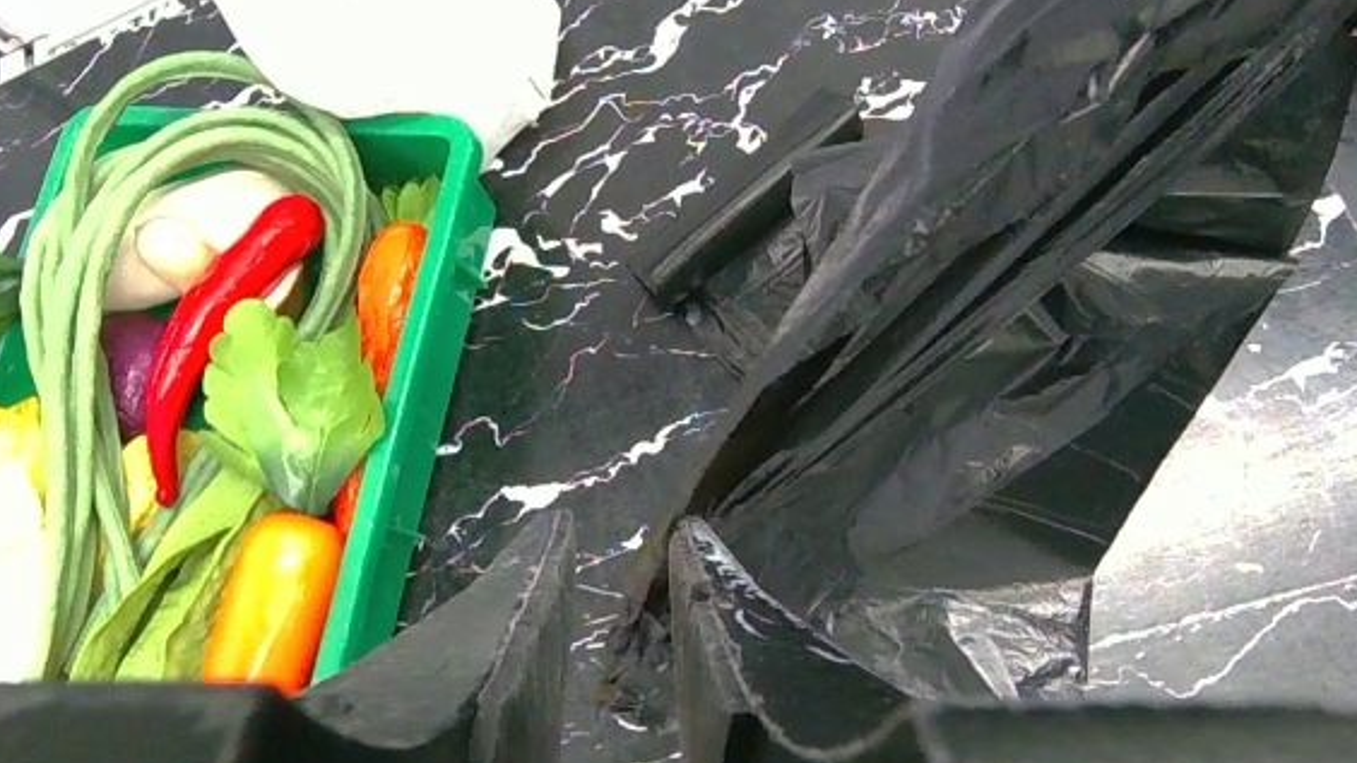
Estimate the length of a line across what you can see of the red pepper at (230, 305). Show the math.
Physical size ≈ 13.6 cm
Edges: (150, 450), (292, 196)
Apparent size = sqrt((292 - 150)^2 + (450 - 196)^2) = 291 px
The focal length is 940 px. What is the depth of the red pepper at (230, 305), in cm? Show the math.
Depth = focal length * physical size / apparent size = 940 * 13.6 / 291 = 43.9 cm
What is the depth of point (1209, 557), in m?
0.354
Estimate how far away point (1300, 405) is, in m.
0.358
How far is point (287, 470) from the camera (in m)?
0.397
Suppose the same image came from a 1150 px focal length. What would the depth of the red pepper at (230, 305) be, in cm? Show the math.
Depth = focal length * physical size / apparent size = 1150 * 13.6 / 291 = 53.7 cm
